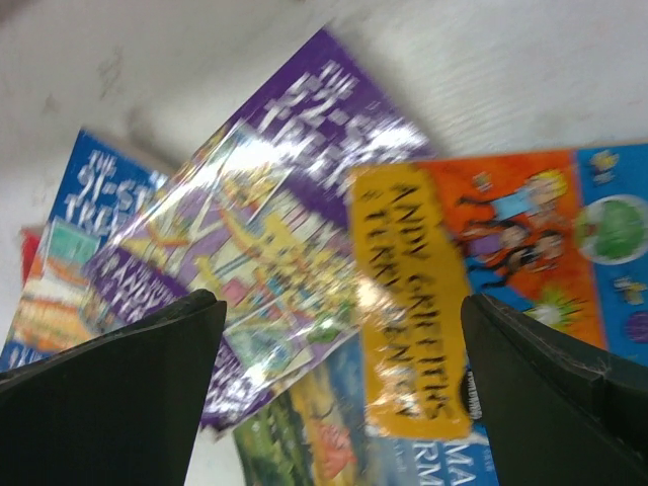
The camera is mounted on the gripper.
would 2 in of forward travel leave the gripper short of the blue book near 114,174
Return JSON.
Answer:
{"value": true}
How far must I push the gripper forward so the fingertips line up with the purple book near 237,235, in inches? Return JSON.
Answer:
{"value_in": 2.9}
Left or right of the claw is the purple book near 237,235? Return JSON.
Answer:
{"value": "left"}
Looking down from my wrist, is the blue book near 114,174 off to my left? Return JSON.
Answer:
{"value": true}
